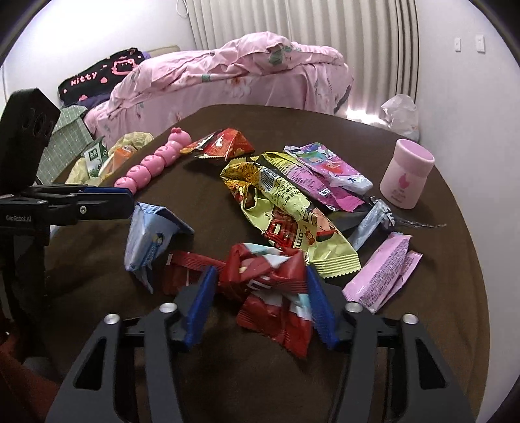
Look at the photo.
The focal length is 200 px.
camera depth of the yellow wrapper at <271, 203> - 17.4 cm
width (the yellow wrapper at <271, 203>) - 4.2 cm
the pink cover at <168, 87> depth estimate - 56.2 cm
